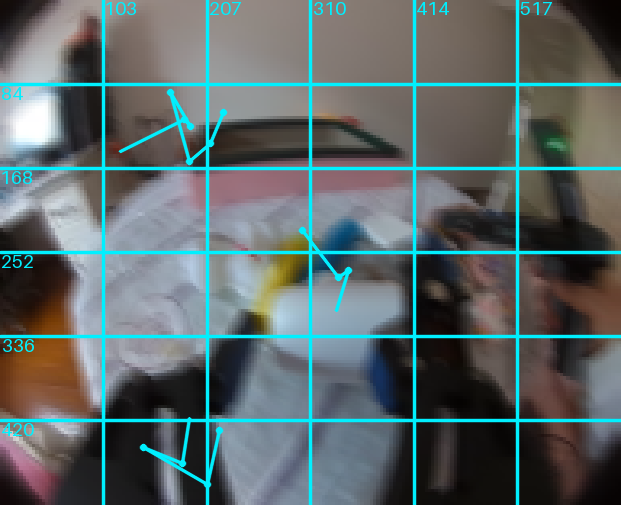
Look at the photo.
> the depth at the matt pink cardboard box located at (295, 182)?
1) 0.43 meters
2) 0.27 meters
2)
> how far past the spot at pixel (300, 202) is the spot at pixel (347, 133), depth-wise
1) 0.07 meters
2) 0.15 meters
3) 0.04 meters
2)
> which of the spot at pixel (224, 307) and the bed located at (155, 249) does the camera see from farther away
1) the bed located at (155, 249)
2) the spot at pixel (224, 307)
1)
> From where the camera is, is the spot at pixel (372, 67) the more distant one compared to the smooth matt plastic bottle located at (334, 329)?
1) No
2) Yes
2)
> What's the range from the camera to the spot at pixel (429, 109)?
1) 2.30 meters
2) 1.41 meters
2)
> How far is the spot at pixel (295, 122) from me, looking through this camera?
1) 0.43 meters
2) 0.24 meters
1)
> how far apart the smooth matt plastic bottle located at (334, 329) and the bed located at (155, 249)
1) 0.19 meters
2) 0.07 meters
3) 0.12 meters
1)
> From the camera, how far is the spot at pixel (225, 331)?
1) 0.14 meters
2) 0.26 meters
1)
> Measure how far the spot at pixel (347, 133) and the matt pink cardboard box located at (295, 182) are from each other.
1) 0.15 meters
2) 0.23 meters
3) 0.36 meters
2)
